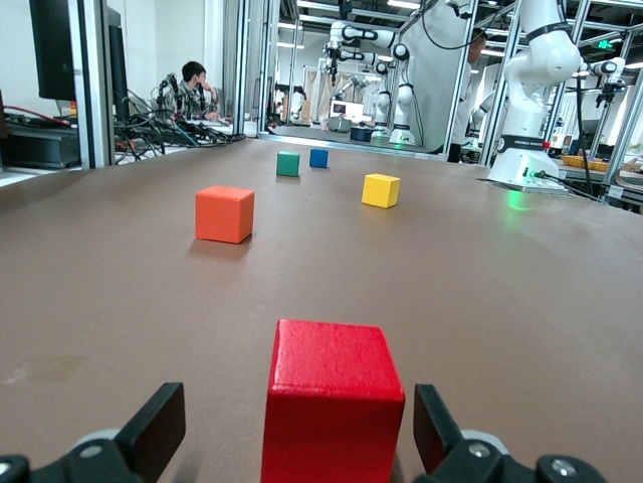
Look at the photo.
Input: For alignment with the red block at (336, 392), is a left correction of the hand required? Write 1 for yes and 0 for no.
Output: 0
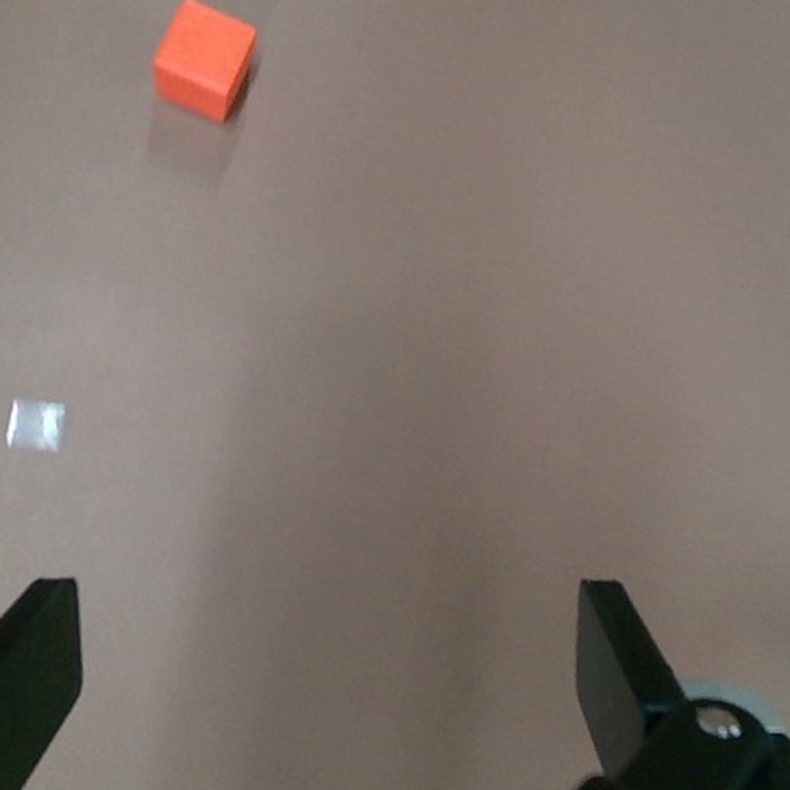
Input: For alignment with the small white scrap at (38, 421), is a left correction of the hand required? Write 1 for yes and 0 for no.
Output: 1
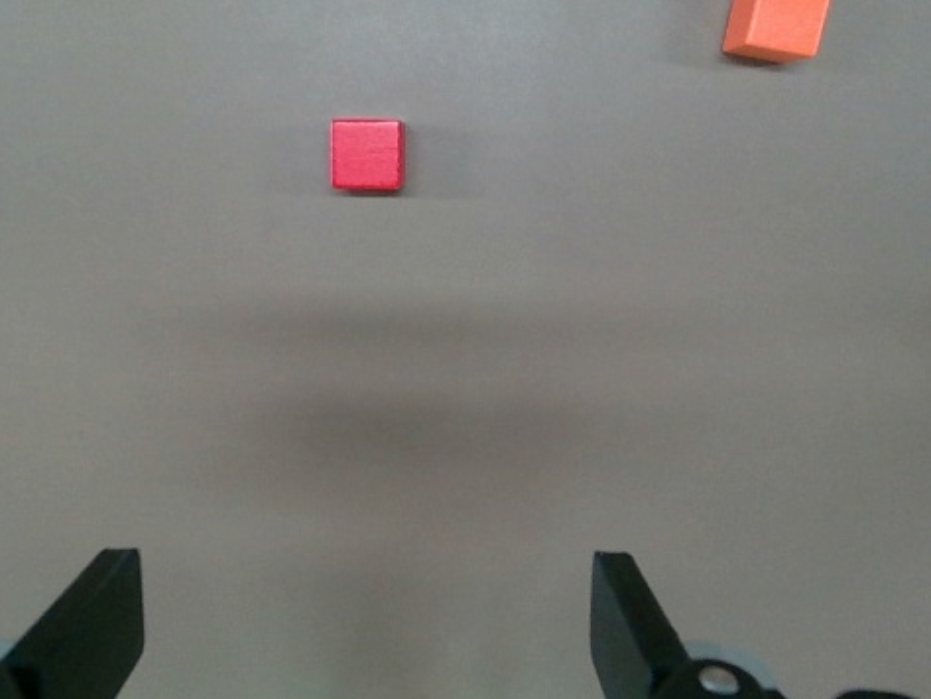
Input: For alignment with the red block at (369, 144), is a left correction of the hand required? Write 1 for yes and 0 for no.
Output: 1
